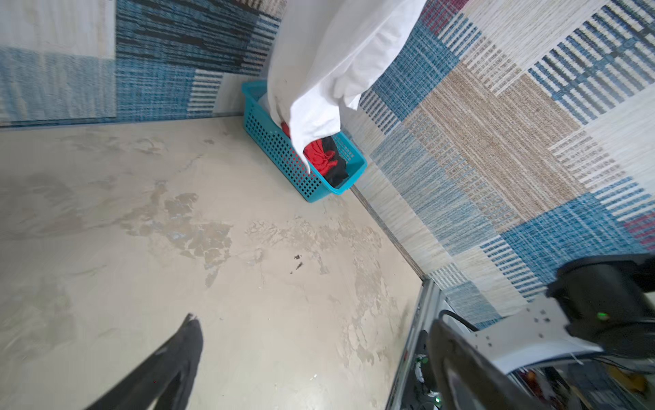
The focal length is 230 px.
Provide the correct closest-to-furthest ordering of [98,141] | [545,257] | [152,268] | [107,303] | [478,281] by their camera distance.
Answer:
1. [107,303]
2. [152,268]
3. [98,141]
4. [545,257]
5. [478,281]

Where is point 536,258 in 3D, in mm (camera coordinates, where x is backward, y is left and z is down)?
(-581, -561, 142)

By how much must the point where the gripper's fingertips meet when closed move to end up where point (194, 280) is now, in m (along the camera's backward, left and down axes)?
(-0.270, 0.190, 0.071)

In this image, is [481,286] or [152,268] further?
[481,286]

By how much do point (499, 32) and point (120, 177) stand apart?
2.578 feet

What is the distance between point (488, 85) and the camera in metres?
0.525

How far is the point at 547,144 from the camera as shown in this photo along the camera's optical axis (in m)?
0.502

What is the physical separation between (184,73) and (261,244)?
0.370 m

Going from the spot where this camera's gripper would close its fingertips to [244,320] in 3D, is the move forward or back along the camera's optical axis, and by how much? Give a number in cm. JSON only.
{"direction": "forward", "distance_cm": 27.9}

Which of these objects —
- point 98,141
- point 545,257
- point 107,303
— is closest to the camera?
point 107,303

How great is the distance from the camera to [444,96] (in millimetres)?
581

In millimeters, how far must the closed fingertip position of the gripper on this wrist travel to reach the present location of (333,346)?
404

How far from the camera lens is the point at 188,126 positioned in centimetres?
52.5

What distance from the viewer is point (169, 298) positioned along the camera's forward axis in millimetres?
333

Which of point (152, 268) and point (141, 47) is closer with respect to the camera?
point (152, 268)

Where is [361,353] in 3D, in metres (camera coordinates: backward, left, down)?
(-0.461, -0.093, 0.292)

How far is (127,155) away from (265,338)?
383mm

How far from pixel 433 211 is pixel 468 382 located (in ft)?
2.235

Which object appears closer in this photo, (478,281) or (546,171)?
(546,171)

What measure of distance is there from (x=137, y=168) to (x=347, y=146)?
526 millimetres

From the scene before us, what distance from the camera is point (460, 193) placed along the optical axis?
24.81 inches

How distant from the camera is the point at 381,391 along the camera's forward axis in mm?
441

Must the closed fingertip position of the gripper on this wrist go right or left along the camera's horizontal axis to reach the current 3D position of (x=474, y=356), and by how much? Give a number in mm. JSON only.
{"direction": "right", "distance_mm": 52}

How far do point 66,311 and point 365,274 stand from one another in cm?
53.3

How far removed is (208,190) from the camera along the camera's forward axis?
466 mm

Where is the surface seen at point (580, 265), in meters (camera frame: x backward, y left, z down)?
(-0.302, -0.349, 0.083)

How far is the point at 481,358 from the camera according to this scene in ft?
0.239
